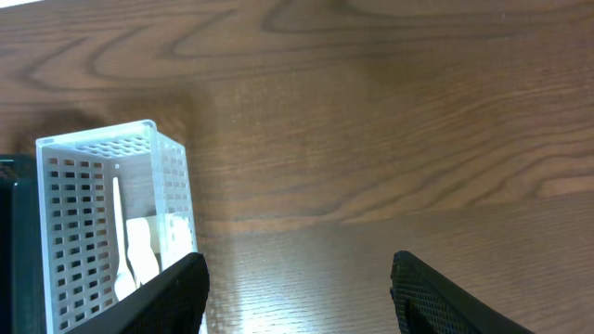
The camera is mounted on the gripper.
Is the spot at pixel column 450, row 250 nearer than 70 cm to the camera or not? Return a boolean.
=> True
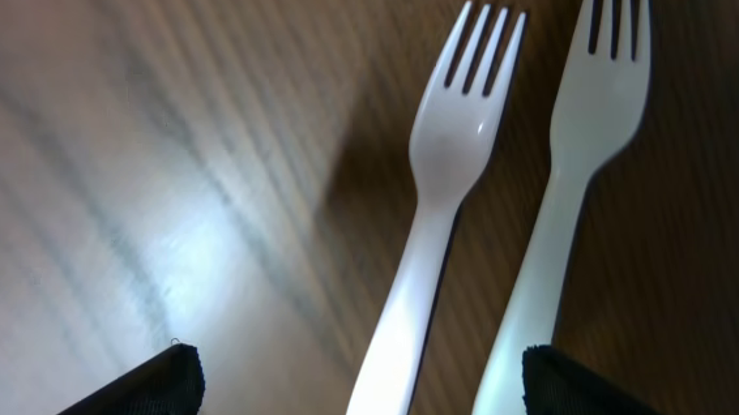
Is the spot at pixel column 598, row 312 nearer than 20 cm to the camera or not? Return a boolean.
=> True
